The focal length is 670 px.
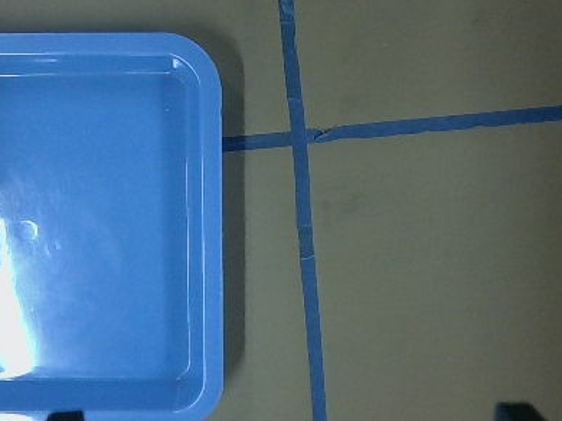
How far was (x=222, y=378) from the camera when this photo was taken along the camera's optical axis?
17.99 inches

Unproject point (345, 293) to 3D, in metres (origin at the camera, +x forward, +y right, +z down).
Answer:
(0.477, 0.045, 0.058)

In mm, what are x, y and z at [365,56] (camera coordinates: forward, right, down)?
(449, 56, -103)

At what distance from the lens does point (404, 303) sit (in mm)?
481

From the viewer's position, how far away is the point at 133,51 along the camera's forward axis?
1.346 feet

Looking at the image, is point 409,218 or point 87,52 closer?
point 87,52

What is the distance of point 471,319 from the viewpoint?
485 mm

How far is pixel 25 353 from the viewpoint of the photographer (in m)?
0.476

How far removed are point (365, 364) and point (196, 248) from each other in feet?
0.481

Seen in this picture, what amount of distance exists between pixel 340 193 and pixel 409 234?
0.183 ft

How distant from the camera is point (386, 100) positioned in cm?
45.5

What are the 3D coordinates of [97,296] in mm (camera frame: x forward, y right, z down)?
(471, -130, 61)

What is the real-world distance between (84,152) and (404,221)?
8.88 inches

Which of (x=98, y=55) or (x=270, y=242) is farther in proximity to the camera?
(x=270, y=242)

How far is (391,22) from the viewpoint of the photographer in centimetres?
44.5

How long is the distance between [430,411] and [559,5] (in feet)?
0.963

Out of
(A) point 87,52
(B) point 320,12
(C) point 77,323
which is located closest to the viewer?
(A) point 87,52

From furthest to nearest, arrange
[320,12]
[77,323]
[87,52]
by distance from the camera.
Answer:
[77,323]
[320,12]
[87,52]

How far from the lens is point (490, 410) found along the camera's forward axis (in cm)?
49.7

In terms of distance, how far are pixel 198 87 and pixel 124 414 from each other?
0.746 ft

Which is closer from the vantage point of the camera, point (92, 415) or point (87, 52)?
point (87, 52)

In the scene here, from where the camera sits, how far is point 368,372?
0.489 meters

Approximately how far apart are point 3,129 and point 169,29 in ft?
0.436
